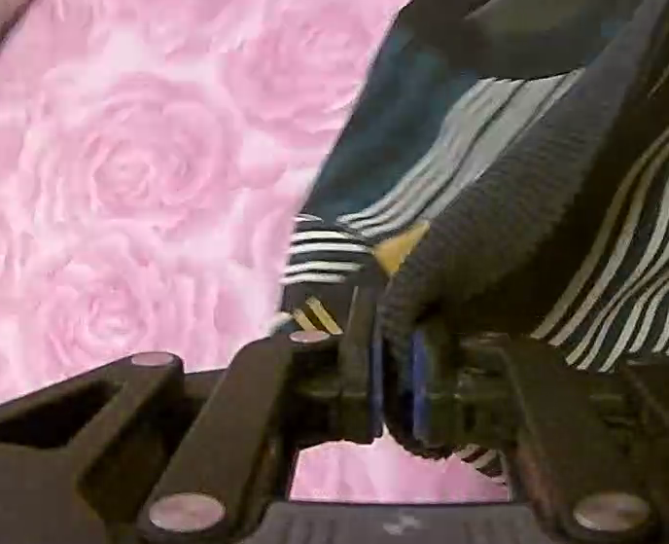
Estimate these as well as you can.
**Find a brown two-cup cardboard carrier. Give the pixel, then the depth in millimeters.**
I don't see any brown two-cup cardboard carrier in this image.

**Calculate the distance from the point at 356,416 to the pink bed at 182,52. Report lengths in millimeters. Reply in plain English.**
Estimated: 357 mm.

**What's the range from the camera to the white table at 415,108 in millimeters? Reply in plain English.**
I can't find the white table in this picture.

